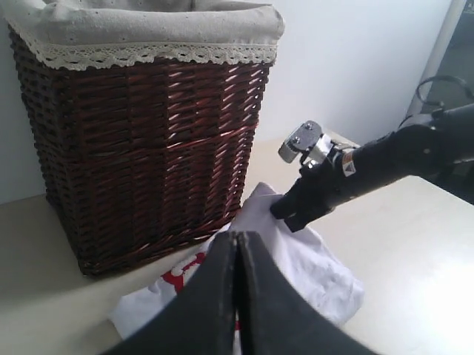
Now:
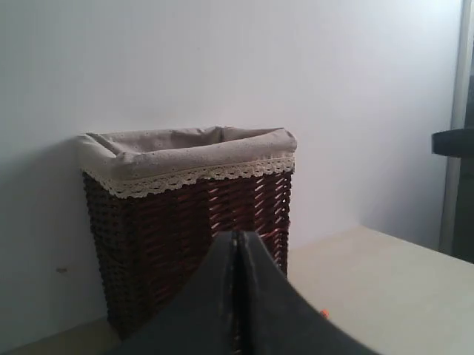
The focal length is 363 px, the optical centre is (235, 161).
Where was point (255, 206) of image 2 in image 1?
[224, 100]
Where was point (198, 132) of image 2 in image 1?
out of view
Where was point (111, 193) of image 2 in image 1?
[38, 58]
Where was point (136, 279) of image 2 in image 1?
[73, 168]
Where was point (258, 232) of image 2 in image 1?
[221, 130]
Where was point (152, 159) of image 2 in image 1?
[95, 20]
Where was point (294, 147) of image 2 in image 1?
[280, 33]
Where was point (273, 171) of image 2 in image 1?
[251, 61]
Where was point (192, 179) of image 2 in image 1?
[148, 56]
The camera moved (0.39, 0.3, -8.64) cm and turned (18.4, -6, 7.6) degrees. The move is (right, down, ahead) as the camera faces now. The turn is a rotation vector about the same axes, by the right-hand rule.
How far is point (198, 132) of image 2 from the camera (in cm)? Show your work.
Same point in image 1: out of view, so can't triangulate
Depth by eye ≈ 75.6 cm
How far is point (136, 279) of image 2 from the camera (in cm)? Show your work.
Same point in image 1: (73, 168)
Lens distortion: small
Corrected for the turn = (73, 168) rotated by (-18.4, 6, -7.6) degrees = (118, 307)
Parallax in y = 307 − 279 = 28 px
Pixels from centre = 307 − 161 = 146 px
Depth = (focal length × move down − pixels from centre × move ahead) ÷ parallax = (363 × 0.3 − 146 × (-8.64)) ÷ 28 = (108.9 − (-1261.44)) ÷ 28 = 1370.34 ÷ 28 = 48.9 cm
